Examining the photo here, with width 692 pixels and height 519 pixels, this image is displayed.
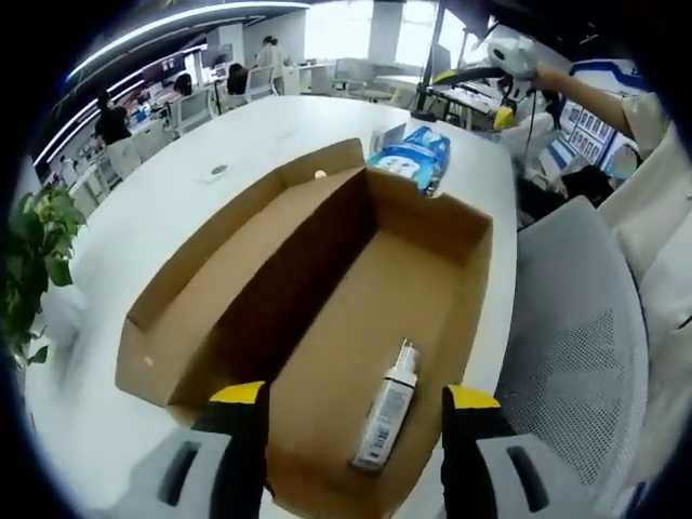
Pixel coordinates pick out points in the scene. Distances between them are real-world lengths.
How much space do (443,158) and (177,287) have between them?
49.8cm

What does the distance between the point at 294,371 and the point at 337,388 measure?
0.144 ft

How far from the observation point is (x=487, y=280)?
160 millimetres

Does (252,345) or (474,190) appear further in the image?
(474,190)

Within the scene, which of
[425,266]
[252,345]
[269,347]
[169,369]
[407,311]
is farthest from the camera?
[425,266]

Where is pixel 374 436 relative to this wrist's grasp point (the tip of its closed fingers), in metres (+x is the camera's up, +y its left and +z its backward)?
(-0.068, -0.016, -0.023)

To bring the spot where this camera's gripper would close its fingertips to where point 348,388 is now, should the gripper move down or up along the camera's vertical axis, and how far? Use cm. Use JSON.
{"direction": "down", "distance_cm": 4.7}

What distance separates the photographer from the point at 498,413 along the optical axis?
69 millimetres

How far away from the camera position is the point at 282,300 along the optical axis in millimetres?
189

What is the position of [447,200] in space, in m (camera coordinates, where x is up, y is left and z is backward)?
(0.086, -0.095, -0.216)

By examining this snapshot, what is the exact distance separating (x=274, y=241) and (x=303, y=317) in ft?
0.28

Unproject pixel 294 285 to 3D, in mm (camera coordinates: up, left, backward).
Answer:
(-3, 56, -200)

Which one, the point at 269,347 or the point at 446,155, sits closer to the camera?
the point at 269,347

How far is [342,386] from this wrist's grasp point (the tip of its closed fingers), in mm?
84

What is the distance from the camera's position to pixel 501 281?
0.27 metres

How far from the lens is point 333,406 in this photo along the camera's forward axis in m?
0.18

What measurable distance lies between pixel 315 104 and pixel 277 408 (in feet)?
3.12

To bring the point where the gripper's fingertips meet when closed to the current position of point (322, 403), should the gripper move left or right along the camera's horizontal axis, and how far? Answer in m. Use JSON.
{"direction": "left", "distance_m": 0.028}

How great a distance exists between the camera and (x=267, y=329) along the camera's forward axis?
7.16 inches

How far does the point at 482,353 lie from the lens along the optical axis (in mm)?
218

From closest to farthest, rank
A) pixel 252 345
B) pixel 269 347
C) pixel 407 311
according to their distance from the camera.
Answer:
pixel 252 345
pixel 269 347
pixel 407 311

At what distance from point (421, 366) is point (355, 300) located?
9.7 cm

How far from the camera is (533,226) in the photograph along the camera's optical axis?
12.08 inches

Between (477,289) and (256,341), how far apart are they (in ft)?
0.62

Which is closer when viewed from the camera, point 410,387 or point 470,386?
point 410,387

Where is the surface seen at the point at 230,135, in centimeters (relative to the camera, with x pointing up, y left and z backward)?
(44.7, 38.5, -50.9)

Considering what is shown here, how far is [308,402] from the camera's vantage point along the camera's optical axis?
0.18 meters
